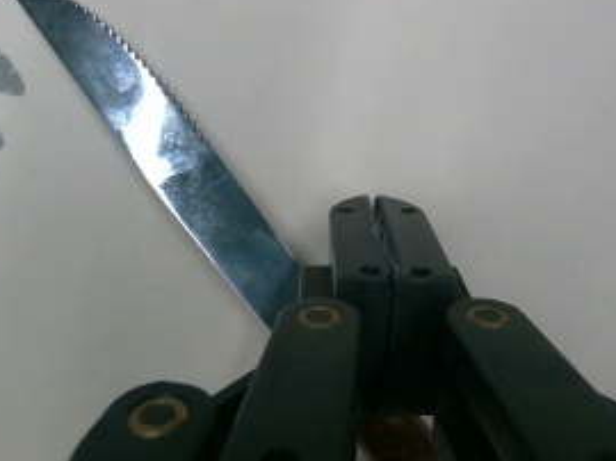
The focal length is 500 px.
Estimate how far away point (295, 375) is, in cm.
6.3
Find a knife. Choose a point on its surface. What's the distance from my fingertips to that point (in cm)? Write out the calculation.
Where the fingertips would meet: pixel (382, 288), depth ~ 11.2 cm
Knife: pixel (163, 147), depth ~ 10.6 cm
Ahead = object depth - fingertip depth = 10.6 - 11.2 = -0.6 cm
Right of the fingertips ~ -4.8 cm
Down from the fingertips ~ -3.1 cm
Straight-line distance = sqrt(ahead**2 + right**2 + down**2) = sqrt((-0.6)**2 + (-4.8)**2 + (-3.1)**2) = 5.7 cm
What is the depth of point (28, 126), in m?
0.105
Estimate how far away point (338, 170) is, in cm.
10.8
